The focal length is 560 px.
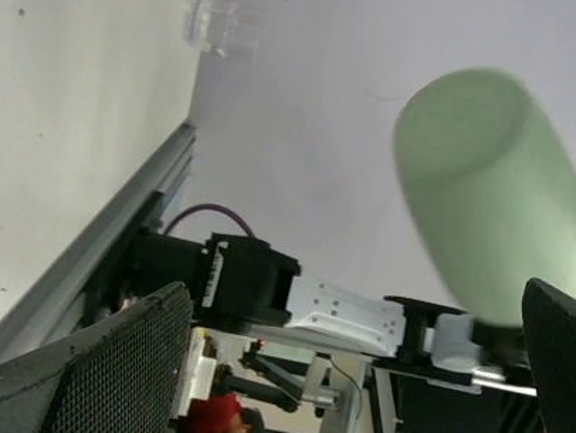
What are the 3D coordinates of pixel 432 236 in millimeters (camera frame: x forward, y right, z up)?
(233, 62, -9)

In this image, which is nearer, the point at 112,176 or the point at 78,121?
the point at 78,121

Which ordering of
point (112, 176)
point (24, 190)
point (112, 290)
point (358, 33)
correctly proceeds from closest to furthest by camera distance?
1. point (24, 190)
2. point (112, 176)
3. point (112, 290)
4. point (358, 33)

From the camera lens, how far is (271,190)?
845 mm

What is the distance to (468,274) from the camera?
23.4 centimetres

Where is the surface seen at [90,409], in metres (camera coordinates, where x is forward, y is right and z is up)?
(0.100, -0.034, -0.033)

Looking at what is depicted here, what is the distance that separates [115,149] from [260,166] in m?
0.408

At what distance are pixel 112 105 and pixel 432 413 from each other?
3.059ft

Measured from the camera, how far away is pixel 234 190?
849 mm

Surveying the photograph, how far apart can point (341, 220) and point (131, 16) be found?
52.7cm

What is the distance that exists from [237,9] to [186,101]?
164 millimetres

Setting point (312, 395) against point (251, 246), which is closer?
point (251, 246)

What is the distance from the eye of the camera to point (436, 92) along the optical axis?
226 millimetres

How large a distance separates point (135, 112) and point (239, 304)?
183 millimetres

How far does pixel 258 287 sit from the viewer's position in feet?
1.661

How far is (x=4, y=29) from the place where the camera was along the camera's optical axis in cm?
23.3

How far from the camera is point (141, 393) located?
12.0 centimetres

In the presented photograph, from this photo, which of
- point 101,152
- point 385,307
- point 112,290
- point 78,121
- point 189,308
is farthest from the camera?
point 385,307

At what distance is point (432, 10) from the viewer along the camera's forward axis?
72.0 centimetres

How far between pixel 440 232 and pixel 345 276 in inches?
26.69

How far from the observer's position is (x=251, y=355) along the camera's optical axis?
149.6cm

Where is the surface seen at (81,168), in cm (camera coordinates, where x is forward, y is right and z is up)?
(36.6, -12.8, 3.0)

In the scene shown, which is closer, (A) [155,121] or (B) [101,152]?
(B) [101,152]
